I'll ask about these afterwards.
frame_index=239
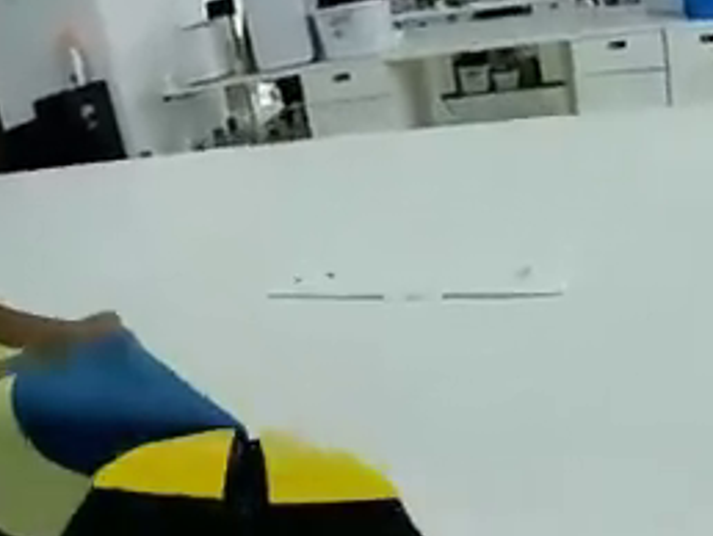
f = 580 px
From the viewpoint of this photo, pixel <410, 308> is 52.9 cm away.
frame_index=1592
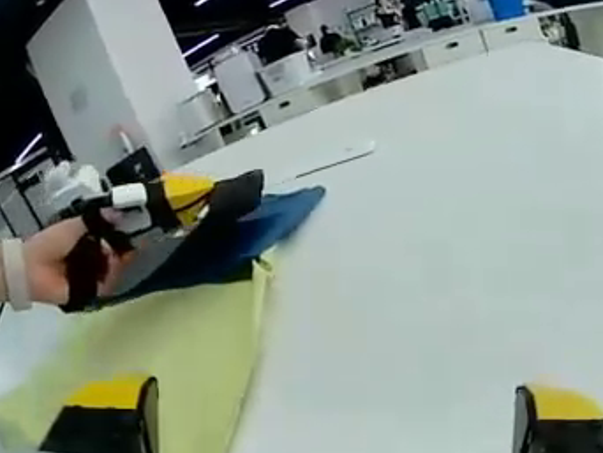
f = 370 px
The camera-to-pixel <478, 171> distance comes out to 30.4 cm.
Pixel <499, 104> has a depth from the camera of 43.5 cm.
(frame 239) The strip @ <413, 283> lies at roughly 56.8 cm from the camera.
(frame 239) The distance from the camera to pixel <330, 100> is 241.1 cm.
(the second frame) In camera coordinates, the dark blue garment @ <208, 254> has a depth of 39.0 cm.
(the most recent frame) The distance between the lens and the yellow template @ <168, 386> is 22.3 cm.
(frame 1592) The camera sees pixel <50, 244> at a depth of 28.9 cm.
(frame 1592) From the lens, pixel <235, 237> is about 40.2 cm away.
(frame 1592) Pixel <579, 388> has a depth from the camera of 10.7 cm.
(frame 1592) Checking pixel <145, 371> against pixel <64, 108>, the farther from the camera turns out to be pixel <64, 108>.
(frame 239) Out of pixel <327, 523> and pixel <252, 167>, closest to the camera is pixel <327, 523>.
